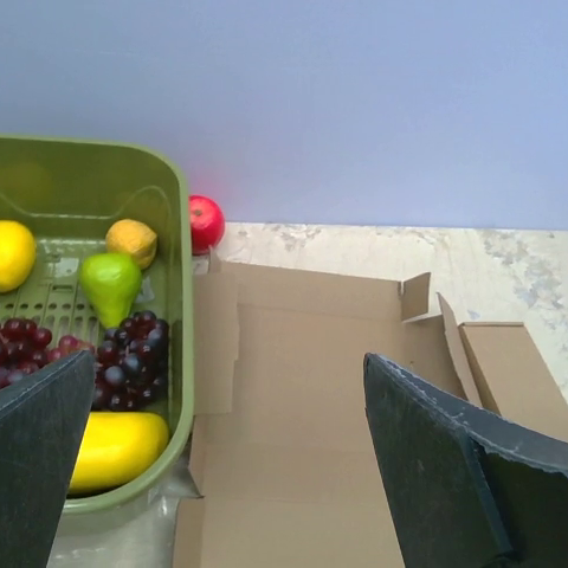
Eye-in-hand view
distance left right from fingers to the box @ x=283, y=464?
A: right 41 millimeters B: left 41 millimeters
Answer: A: right 41 millimeters
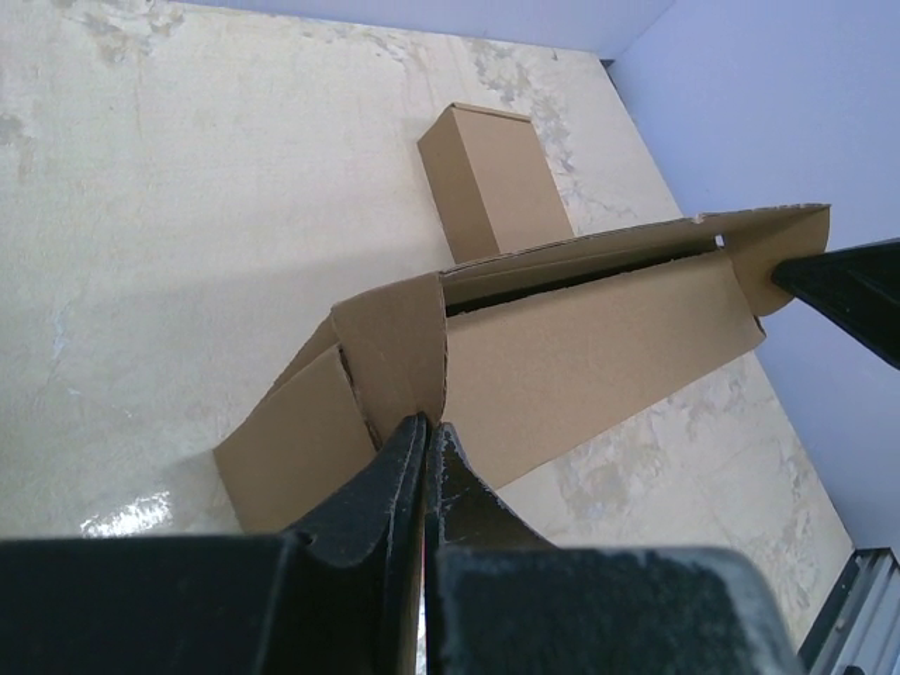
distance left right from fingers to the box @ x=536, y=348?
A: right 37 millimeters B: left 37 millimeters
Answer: A: right 37 millimeters
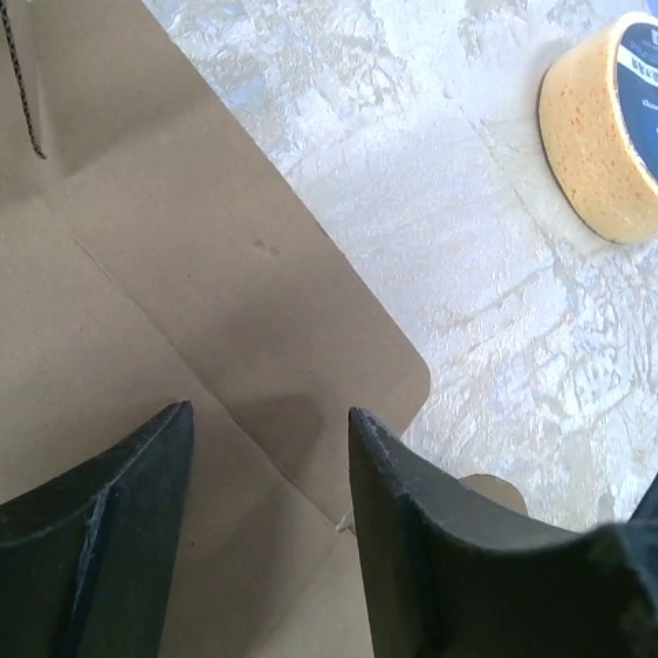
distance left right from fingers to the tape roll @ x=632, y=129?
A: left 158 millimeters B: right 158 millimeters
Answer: B: right 158 millimeters
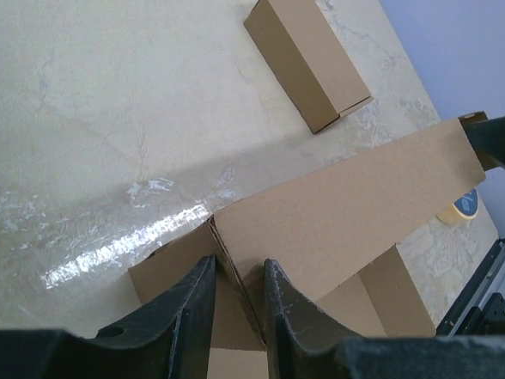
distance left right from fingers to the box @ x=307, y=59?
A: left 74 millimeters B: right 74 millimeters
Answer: B: right 74 millimeters
